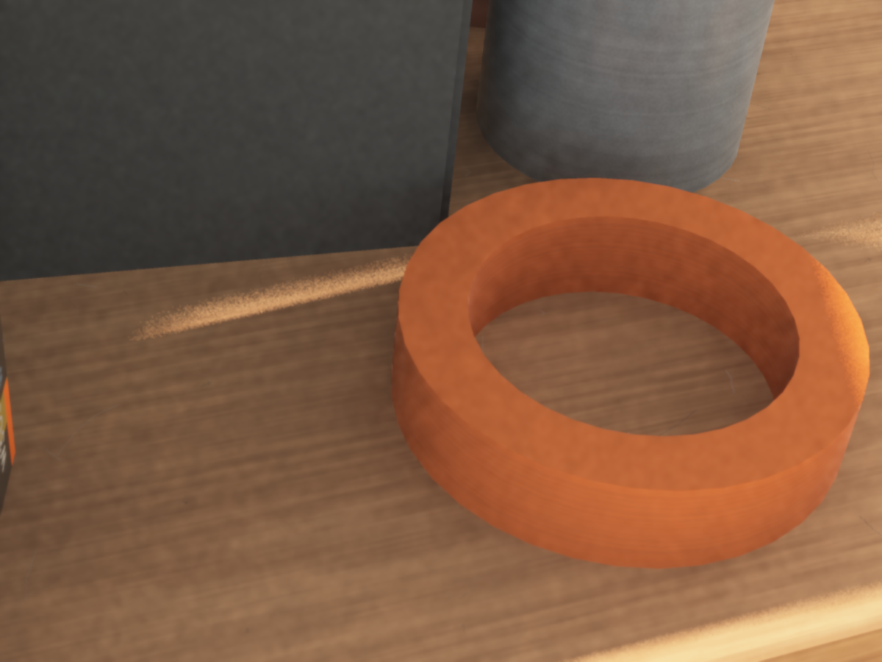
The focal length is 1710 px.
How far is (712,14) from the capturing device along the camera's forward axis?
1.409 ft

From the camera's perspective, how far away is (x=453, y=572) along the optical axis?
0.360 m

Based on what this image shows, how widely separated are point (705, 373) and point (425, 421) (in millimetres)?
79

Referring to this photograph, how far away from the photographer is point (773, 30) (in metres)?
0.540

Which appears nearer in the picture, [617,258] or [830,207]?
[617,258]

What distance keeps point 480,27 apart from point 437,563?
8.58 inches

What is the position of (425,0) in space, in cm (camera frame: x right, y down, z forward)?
(-0.4, -7.6, 39.3)

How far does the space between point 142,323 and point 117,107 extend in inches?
2.06

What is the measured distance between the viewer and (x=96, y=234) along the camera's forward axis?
1.361 feet

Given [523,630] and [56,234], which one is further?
[56,234]

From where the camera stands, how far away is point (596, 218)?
418mm

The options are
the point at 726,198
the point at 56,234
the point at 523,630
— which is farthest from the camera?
the point at 726,198

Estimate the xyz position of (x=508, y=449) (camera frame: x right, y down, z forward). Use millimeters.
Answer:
(14, 25, 355)

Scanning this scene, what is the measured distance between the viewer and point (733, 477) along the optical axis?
35.4 centimetres

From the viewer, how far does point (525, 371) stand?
40.9 cm

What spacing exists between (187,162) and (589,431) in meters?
0.120

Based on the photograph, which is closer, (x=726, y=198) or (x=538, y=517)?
(x=538, y=517)

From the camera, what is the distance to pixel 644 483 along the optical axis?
1.150 ft

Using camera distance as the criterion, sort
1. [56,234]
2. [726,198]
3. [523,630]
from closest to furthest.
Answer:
1. [523,630]
2. [56,234]
3. [726,198]

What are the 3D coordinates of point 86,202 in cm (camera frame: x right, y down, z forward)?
(-8.4, -3.1, 40.8)

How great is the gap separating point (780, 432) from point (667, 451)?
2.7 centimetres

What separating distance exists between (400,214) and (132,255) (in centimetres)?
6.8

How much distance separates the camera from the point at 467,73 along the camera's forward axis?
0.506m
